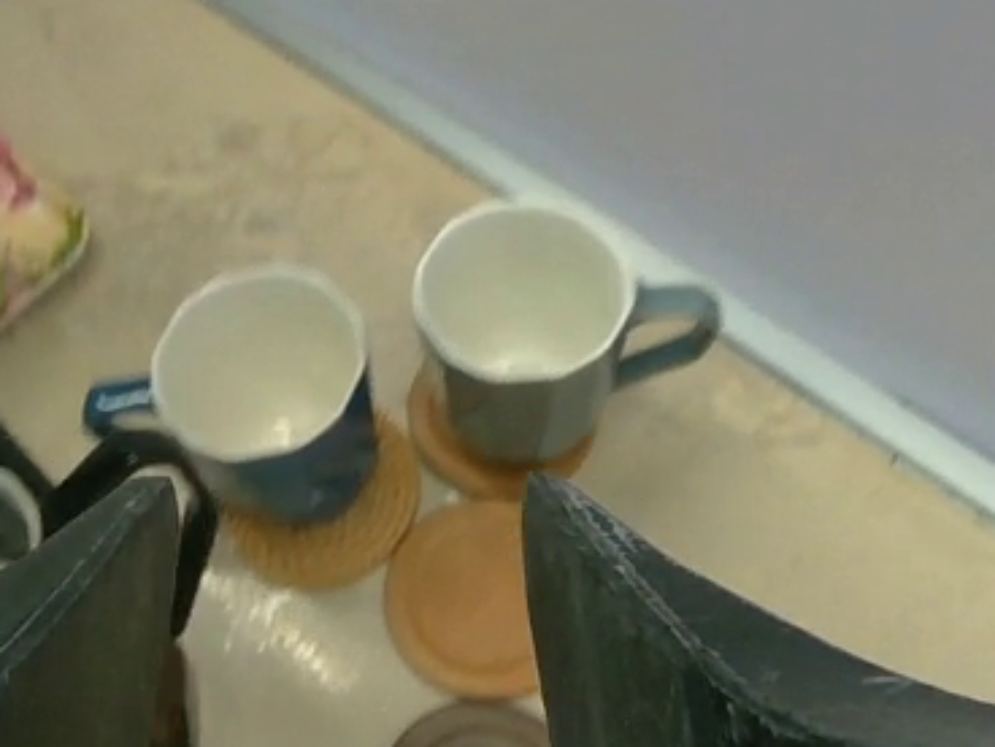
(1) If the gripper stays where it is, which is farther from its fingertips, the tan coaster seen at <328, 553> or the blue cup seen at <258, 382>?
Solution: tan coaster
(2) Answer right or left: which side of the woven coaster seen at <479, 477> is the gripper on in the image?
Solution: left
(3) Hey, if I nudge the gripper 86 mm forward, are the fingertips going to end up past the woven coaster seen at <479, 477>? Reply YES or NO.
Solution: NO.
